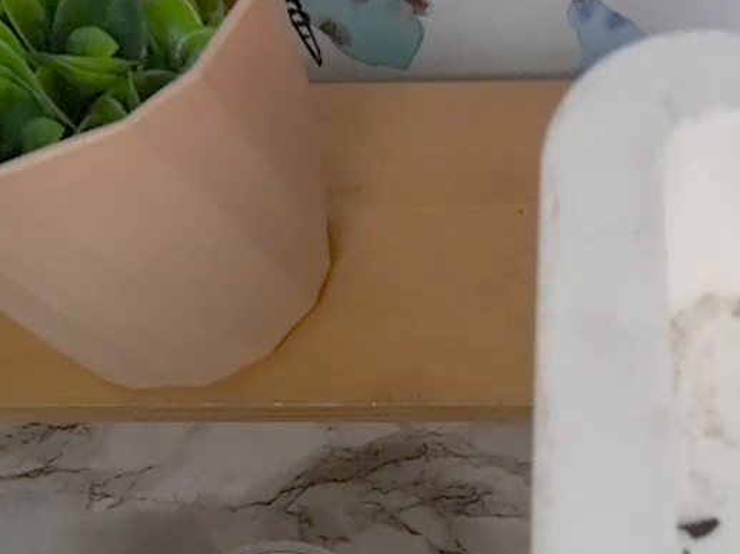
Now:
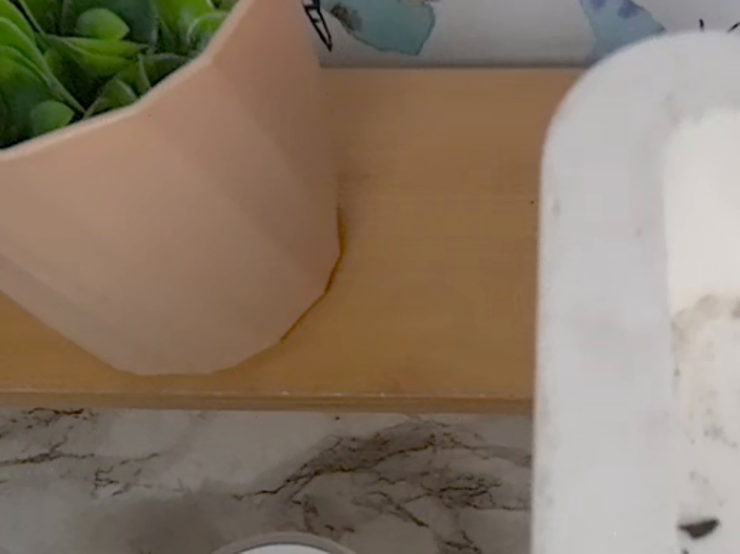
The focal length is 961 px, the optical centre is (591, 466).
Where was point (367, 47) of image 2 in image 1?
[357, 62]
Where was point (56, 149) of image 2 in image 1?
[47, 164]
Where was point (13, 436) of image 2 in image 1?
[8, 451]
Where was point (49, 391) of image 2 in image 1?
[43, 406]
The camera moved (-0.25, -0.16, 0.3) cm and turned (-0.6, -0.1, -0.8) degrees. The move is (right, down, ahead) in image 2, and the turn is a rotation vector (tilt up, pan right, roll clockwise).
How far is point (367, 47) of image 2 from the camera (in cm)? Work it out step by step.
In image 1: (357, 62)
Lens distortion: small, but non-square pixels can throw off triangulation
Depth ≈ 47.1 cm
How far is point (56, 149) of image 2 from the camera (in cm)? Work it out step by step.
In image 1: (47, 164)
Lens distortion: small, but non-square pixels can throw off triangulation
Depth ≈ 22.3 cm
